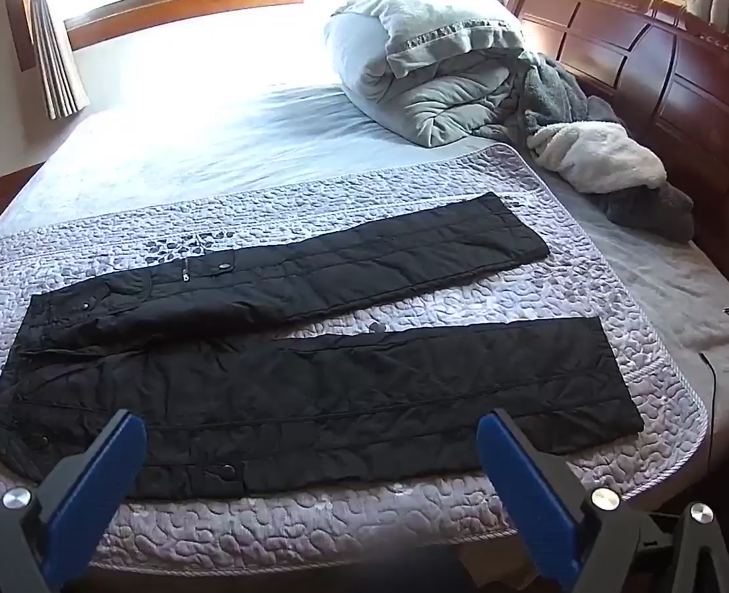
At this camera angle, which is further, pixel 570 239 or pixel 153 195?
pixel 153 195

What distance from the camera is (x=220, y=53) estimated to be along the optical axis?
71.80 inches

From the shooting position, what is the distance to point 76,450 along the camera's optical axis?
1.335 feet

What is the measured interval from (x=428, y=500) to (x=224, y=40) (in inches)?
89.48

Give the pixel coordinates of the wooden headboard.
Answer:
(706, 101)

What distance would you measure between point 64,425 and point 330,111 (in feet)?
4.05

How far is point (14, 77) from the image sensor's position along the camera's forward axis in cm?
145.6

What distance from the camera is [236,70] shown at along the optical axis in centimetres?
191.8

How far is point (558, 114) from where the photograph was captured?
3.147 ft

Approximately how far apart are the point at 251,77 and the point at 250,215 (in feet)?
5.21

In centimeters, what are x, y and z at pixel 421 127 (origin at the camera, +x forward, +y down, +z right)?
(104.9, -46.4, 16.7)

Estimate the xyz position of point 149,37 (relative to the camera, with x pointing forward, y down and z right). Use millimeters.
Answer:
(1643, -1432, -1117)

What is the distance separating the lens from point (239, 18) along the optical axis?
1.72 metres

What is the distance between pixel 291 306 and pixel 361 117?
897 millimetres

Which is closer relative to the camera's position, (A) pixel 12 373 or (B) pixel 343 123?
(A) pixel 12 373

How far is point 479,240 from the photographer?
2.401ft

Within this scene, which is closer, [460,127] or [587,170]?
[587,170]

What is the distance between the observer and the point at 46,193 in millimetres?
946
